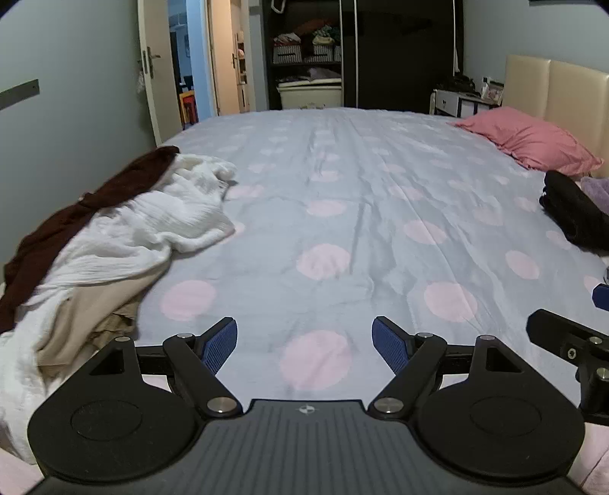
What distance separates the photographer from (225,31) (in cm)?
284.8

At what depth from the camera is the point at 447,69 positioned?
1899 millimetres

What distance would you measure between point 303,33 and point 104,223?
8.780 feet

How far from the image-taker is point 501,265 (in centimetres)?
36.1

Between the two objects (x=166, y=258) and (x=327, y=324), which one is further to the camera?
(x=166, y=258)

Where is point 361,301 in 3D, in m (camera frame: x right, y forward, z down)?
(0.063, 0.324, 0.055)

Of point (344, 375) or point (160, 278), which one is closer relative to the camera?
point (344, 375)

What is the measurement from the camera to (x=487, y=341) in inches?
3.19

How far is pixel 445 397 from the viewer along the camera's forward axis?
0.185 ft

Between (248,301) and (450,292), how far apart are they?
0.25 metres

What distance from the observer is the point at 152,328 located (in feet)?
0.97

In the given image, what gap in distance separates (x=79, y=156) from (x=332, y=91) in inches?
80.93

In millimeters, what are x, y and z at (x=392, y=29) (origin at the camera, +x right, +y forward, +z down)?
(722, 1767, -1895)

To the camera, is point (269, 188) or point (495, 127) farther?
point (495, 127)

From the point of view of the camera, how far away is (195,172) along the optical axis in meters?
0.44

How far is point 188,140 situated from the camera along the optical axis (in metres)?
1.05

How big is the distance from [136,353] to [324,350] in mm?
223

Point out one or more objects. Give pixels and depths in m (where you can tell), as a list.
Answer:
- folded black garment (575, 209)
- bed (362, 198): 0.529 m
- pink pillow (529, 139): 0.776 m
- white crinkled garment (152, 225): 0.375 m
